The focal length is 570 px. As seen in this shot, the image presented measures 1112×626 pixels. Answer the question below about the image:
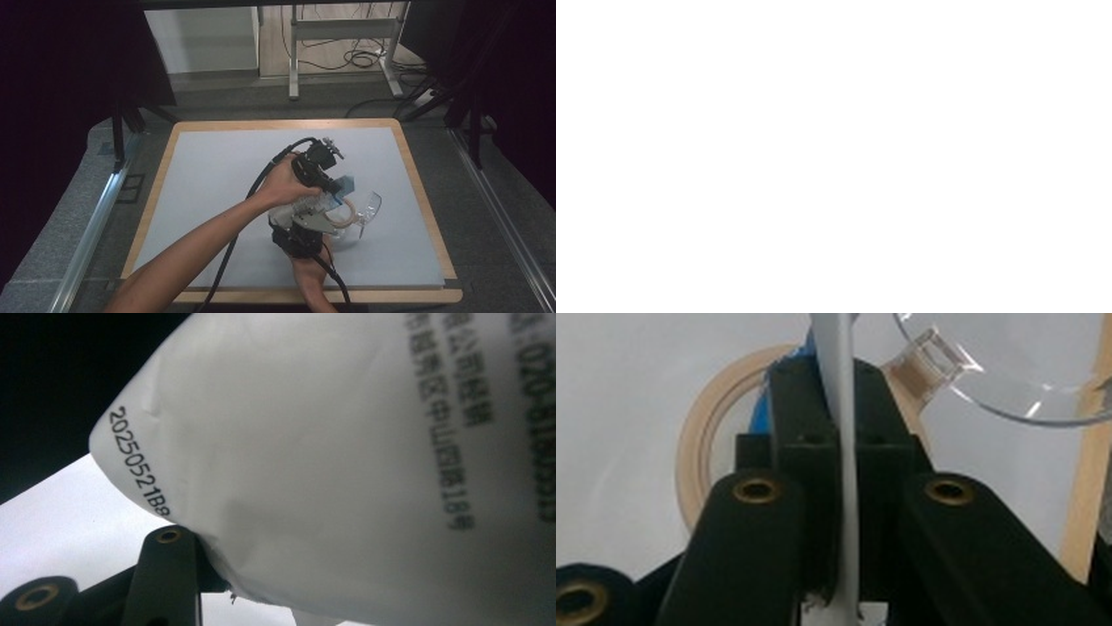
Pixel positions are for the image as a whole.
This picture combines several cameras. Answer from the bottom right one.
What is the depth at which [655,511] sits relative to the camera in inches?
9.89

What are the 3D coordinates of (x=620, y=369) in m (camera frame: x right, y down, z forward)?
(-0.101, -0.047, 0.259)

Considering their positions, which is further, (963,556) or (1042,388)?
(1042,388)

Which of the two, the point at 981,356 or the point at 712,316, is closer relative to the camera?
the point at 981,356

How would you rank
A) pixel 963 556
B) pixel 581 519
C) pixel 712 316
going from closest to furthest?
pixel 963 556 → pixel 581 519 → pixel 712 316

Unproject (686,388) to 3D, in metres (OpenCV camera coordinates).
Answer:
(-0.070, -0.039, 0.265)

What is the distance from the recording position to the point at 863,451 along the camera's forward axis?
3.51 inches

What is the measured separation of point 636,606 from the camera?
0.060 metres

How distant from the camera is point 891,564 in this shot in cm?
8.4

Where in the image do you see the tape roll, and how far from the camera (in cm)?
(710, 435), 17.0 cm

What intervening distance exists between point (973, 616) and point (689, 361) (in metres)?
0.233

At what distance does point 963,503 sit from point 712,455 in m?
0.106

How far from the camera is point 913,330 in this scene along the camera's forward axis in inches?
6.68

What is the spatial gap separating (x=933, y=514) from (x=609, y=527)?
0.667ft

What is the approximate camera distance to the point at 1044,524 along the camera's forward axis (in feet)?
0.981

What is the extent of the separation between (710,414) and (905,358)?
0.065 meters

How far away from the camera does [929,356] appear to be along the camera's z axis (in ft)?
0.575

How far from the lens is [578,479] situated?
24.6 cm
